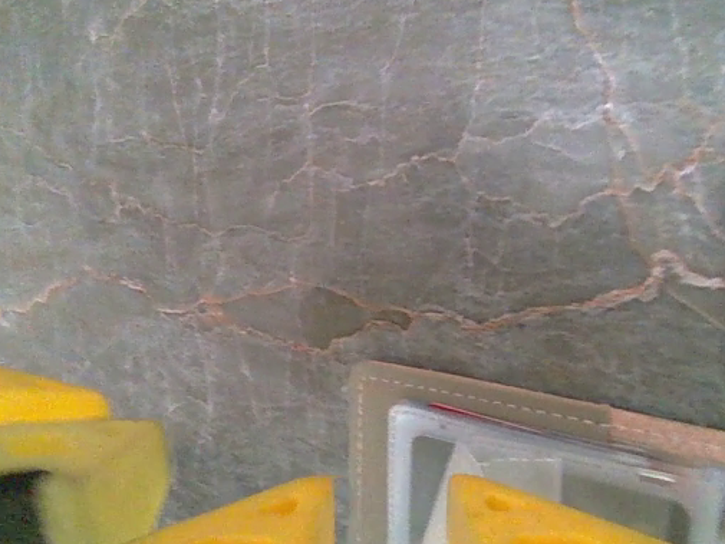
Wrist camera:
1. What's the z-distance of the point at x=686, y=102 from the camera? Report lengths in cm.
9.2 cm.
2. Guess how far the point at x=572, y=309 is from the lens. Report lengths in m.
0.106 m.
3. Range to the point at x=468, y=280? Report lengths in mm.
119 mm.
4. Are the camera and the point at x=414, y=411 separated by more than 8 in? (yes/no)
No.
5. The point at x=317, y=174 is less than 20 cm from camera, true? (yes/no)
Yes.
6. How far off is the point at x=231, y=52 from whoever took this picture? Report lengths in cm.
15.7 cm.
